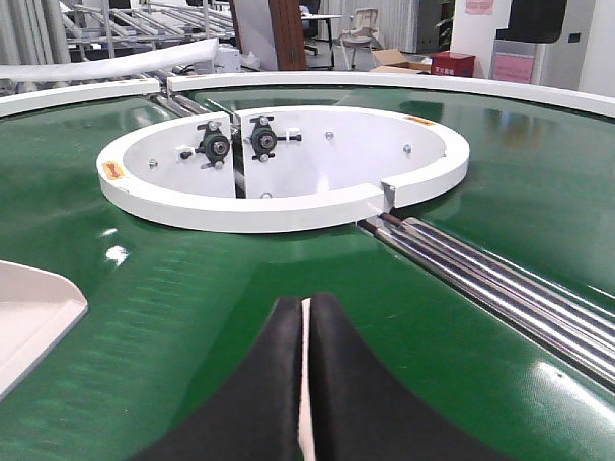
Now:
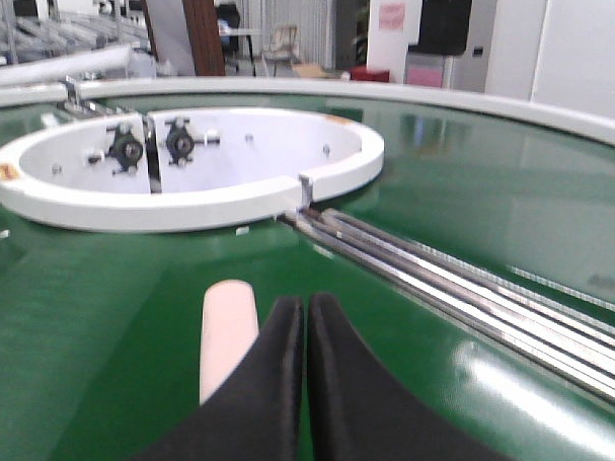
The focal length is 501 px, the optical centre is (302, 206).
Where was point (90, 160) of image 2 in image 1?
[182, 155]
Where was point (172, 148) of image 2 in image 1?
[256, 144]
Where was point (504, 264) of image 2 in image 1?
[593, 287]
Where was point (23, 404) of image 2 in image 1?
[135, 394]
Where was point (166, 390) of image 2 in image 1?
hidden
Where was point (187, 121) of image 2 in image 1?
[271, 118]
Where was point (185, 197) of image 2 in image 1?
[272, 201]
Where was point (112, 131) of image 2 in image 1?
[202, 128]
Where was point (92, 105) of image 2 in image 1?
[182, 99]
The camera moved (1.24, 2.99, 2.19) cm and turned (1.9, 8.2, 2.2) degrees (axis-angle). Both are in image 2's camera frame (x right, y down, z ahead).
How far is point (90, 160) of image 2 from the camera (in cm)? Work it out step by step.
In image 1: (182, 155)
Lens distortion: small
Without the rotation = (182, 155) rotated by (-1.9, -8.2, -2.2) degrees = (102, 176)
Disparity in y = 176 − 160 = 16 px
Pixels from centre = 176 − 206 = -30 px
Depth = (focal length × move down − pixels from centre × move ahead) ÷ disparity = (501 × 2.99 − (-30) × 2.19) ÷ 16 = (1497.99 − (-65.7)) ÷ 16 = 1563.69 ÷ 16 = 97.7 cm
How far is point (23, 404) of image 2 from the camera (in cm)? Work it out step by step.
In image 1: (135, 394)
Lens distortion: small
Without the rotation = (135, 394) rotated by (-1.9, -8.2, -2.2) degrees = (56, 434)
Disparity in x = 56 − 23 = 33 px
Pixels from centre = 56 − 302 = -246 px
Depth = (focal length × move right − pixels from centre × move ahead) ÷ disparity = (501 × 1.24 − (-246) × 2.19) ÷ 33 = (621.24 − (-538.74)) ÷ 33 = 1159.98 ÷ 33 = 35.2 cm
